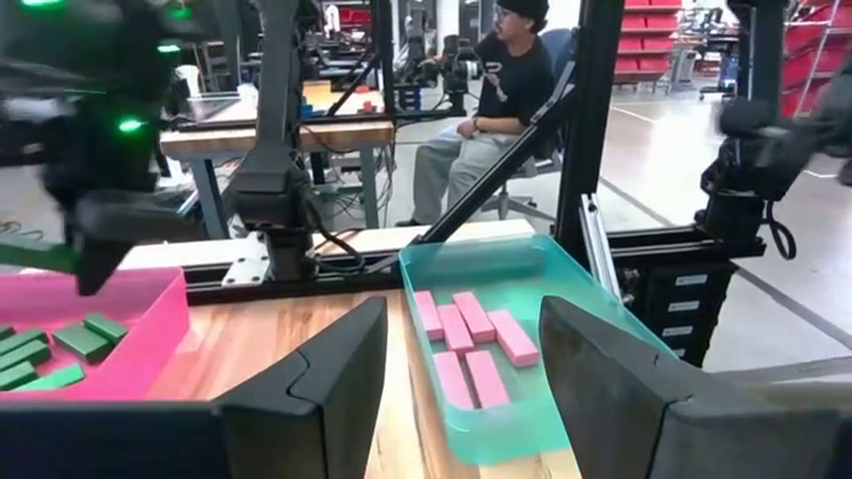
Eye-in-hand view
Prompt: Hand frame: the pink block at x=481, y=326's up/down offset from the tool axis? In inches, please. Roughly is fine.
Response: 7 down

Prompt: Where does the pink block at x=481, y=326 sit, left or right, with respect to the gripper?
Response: right

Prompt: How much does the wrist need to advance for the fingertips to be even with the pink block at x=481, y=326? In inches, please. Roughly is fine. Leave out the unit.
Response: 12

